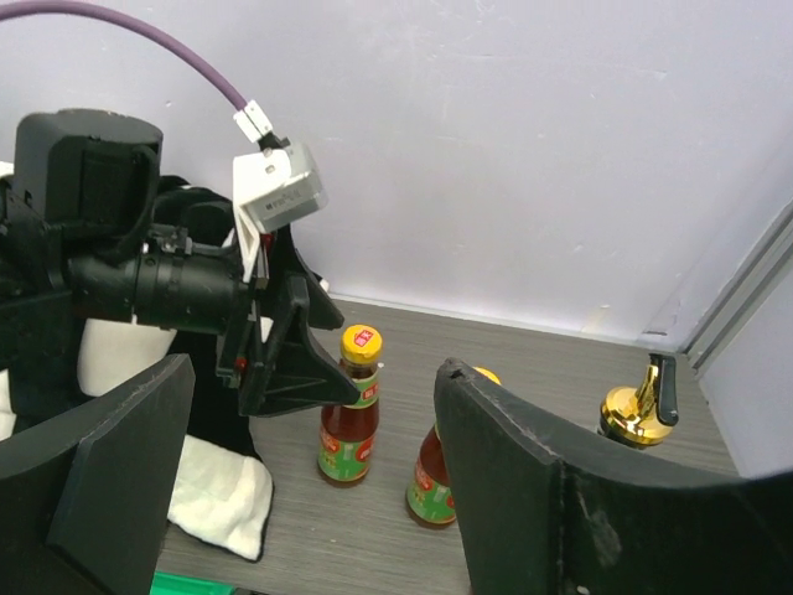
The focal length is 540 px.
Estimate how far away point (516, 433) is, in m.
0.091
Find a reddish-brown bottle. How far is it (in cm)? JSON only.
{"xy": [346, 430], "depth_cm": 46.8}
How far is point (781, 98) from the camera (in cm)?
51.4
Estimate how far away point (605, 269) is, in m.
0.669
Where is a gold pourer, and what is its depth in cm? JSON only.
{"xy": [637, 409], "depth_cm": 28.7}
